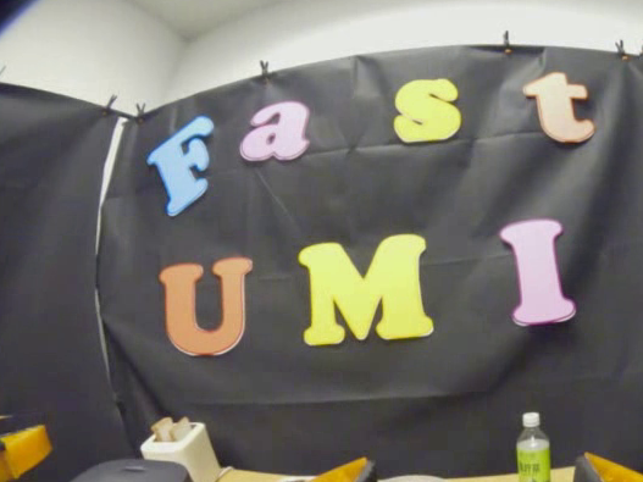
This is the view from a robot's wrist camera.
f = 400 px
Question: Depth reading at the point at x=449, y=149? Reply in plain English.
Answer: Close to 42.8 inches.

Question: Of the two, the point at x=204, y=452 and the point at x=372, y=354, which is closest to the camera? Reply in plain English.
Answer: It looks like the point at x=204, y=452 is nearer.

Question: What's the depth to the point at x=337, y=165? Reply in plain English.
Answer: Somewhere near 45.7 inches.

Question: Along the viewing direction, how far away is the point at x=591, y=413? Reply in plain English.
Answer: 29.8 inches.

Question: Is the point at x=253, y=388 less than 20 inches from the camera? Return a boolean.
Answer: false

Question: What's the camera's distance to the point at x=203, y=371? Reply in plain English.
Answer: 42.5 inches, roughly.

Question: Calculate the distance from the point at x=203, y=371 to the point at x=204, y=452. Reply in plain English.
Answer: ~11.4 inches

